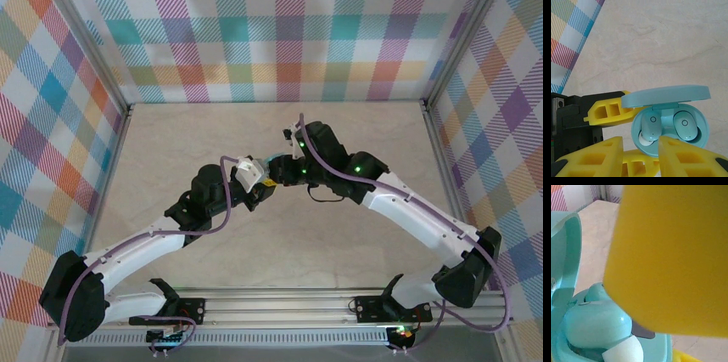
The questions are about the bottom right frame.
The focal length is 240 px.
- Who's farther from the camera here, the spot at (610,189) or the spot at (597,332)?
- the spot at (610,189)
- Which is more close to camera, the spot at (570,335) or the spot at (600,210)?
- the spot at (570,335)
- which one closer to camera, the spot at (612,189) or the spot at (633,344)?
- the spot at (633,344)
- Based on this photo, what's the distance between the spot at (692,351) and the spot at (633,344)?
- 30.5 cm
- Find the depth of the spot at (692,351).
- 35.7 cm
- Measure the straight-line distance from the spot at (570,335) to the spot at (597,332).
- 1.0 cm
